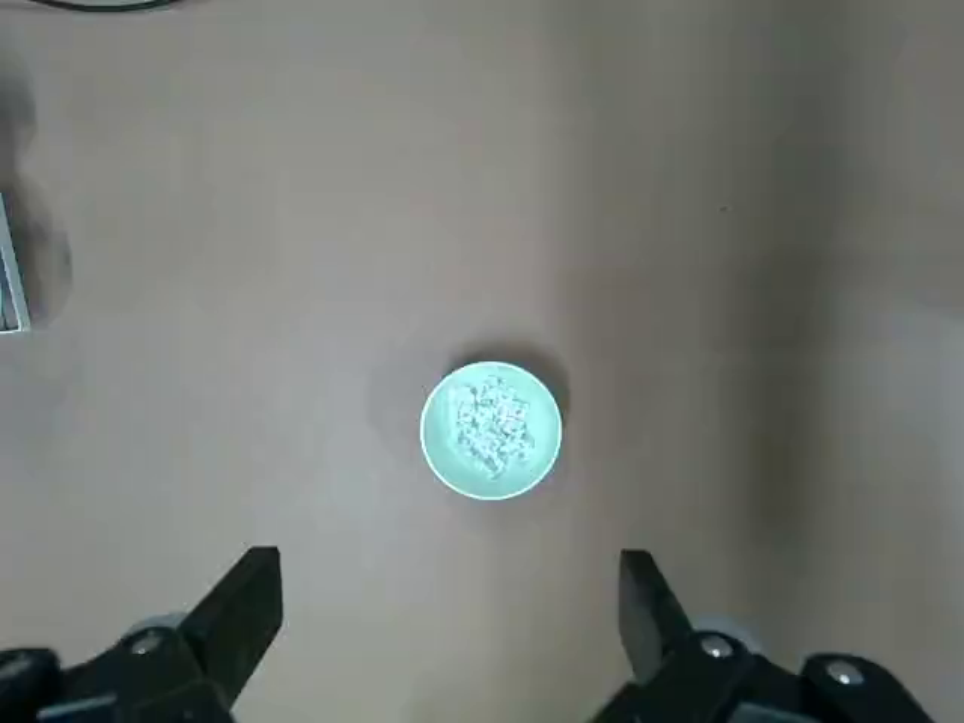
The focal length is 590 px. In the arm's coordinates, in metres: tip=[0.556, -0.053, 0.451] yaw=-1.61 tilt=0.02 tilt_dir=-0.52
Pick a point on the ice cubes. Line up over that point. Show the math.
Ice cubes: at (496, 427)
Where the gripper would land: (478, 375)
Gap right in the image ≈ 0.018 m
Gap up in the image ≈ -0.053 m
Image right, in the arm's axes = (cos(yaw), sin(yaw)) = (cos(-1.61), sin(-1.61)) = (-0.039, -0.999)
Image up, in the arm's axes = (-sin(yaw), cos(yaw)) = (0.999, -0.039)
Move = gap right × image right + gap up × image up = 0.018 × (-0.039, -0.999) + (-0.053) × (0.999, -0.039) = (-0.054, -0.016) m
Target = tip + move = (0.556, -0.053) + (-0.054, -0.016) = (0.502, -0.069) m
Distance to move = √((-0.054)² + (-0.016)²) = 0.056 m
Lined up already (within 0.02 m)? 0.056 ≥ 0.02, so no
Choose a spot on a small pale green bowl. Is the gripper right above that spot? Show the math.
Small pale green bowl: at (430, 454)
Where the gripper would land: (478, 375)
Gap right in the image ≈ -0.047 m
Gap up in the image ≈ -0.074 m
Image right, in the arm's axes = (cos(yaw), sin(yaw)) = (cos(-1.61), sin(-1.61)) = (-0.039, -0.999)
Image up, in the arm's axes = (-sin(yaw), cos(yaw)) = (0.999, -0.039)
Move = gap right × image right + gap up × image up = -0.047 × (-0.039, -0.999) + (-0.074) × (0.999, -0.039) = (-0.072, 0.050) m
Target = tip + move = (0.556, -0.053) + (-0.072, 0.050) = (0.484, -0.003) m
Distance to move = √((-0.072)² + 0.050²) = 0.088 m
Lined up (within 0.02 m)? 0.088 ≥ 0.02, so no
